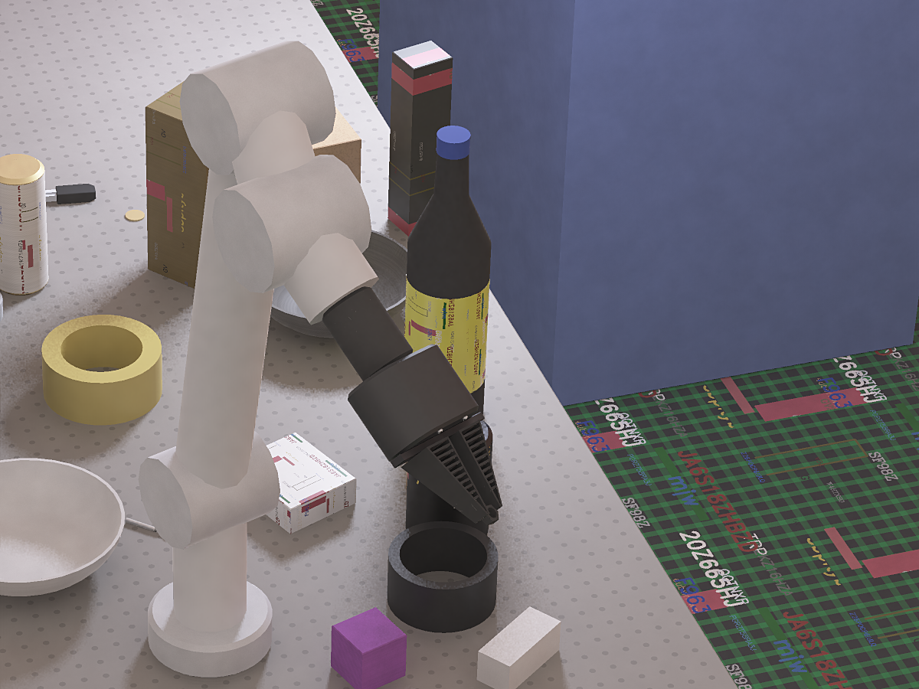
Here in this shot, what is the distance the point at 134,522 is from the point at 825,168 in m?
1.90

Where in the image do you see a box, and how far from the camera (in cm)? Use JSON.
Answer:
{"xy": [308, 484], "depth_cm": 326.0}

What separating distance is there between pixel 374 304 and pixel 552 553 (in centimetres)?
61.5

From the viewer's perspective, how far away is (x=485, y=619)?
10.354ft

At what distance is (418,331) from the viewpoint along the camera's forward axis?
3325mm

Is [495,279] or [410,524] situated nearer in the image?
[410,524]

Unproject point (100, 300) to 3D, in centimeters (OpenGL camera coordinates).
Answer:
(-34.8, 4.3, -353.8)

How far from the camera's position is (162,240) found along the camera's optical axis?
139.86 inches

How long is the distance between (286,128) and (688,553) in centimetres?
213.4

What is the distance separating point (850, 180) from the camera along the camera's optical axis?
4.96 m

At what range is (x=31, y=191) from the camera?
3473mm

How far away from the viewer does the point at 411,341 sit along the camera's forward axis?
3.34m

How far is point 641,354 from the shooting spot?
5.00 m

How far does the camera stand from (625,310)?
495.0 centimetres

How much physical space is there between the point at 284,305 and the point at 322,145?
0.21 metres

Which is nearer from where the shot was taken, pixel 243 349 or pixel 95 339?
pixel 243 349

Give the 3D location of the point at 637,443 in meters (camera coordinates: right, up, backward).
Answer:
(0.242, -0.135, -4.949)

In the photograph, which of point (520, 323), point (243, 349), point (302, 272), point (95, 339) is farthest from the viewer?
point (520, 323)

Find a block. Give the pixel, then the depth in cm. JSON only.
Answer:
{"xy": [368, 650], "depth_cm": 304.7}
